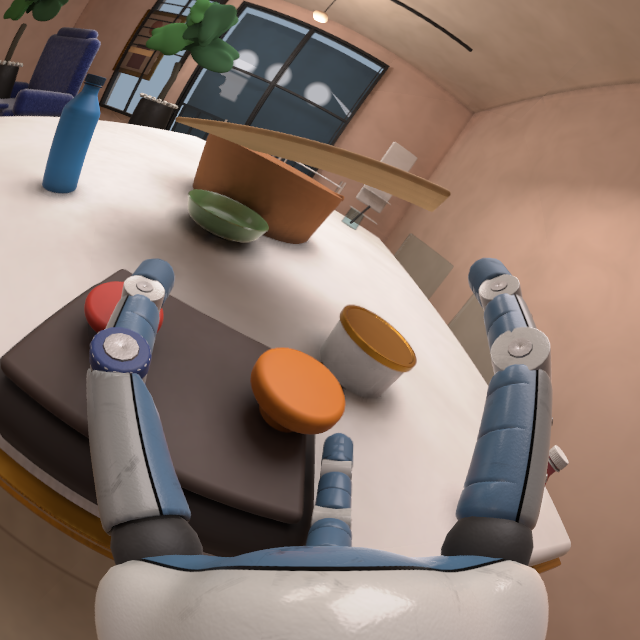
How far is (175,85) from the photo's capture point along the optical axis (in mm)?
2878

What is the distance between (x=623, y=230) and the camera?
837mm

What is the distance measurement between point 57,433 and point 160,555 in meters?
0.100

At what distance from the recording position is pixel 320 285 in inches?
23.14

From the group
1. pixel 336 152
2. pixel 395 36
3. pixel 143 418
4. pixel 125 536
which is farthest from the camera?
pixel 395 36

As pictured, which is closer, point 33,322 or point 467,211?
point 33,322

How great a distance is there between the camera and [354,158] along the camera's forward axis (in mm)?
261

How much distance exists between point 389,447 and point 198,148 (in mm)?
1710

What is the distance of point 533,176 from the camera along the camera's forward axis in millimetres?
1618

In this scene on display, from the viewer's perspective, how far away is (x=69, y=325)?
0.114 m

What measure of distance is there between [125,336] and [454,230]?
2806 mm

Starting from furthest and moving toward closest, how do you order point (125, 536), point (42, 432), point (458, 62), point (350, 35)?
point (350, 35) → point (458, 62) → point (42, 432) → point (125, 536)

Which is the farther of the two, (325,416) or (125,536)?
(325,416)

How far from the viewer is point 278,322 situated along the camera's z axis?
38.3cm

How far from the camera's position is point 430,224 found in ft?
9.650

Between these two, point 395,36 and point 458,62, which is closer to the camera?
point 458,62

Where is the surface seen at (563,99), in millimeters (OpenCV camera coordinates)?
(2112, -1913, 1402)

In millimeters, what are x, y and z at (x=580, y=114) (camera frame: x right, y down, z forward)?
(1979, -1561, 1205)

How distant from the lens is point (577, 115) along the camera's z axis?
1236 mm

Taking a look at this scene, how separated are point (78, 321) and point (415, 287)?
4.293ft

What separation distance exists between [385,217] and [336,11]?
301.3 cm

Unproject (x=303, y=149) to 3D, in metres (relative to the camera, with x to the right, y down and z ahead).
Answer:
(-0.019, -0.199, 0.304)

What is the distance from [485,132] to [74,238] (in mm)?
3819
